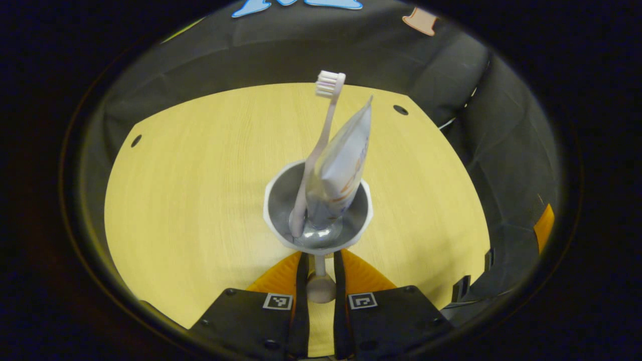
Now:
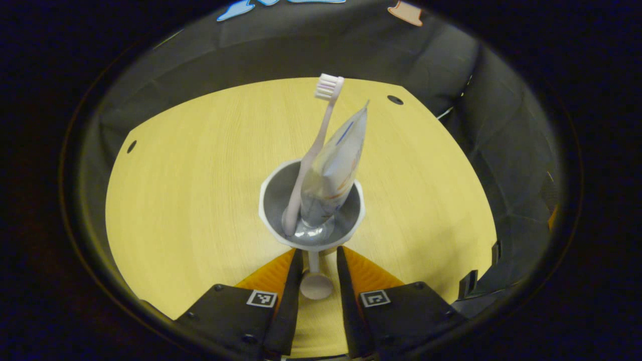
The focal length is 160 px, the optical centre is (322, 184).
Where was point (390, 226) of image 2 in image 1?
[392, 232]
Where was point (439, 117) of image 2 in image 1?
[441, 128]
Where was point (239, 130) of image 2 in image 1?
[249, 132]
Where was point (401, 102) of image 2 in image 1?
[406, 112]
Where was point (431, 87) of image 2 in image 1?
[436, 98]
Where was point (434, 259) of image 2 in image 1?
[431, 264]
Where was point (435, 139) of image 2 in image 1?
[436, 149]
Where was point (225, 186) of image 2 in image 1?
[234, 186]
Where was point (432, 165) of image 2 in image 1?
[432, 175]
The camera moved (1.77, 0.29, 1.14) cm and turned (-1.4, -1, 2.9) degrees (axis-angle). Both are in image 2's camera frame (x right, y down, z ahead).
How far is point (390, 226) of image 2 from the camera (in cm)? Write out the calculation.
Same point in image 1: (392, 232)
Lens distortion: too large to triangulate
Depth by eye: about 23.5 cm
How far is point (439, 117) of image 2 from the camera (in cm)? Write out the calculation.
Same point in image 1: (441, 128)
Lens distortion: too large to triangulate
Depth by eye: about 50.8 cm
